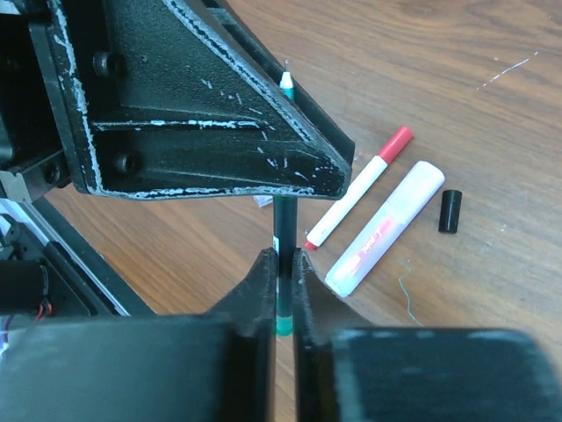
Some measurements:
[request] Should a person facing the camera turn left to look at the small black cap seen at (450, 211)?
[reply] Yes.
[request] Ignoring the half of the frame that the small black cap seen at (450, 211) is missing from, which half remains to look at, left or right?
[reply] Right.
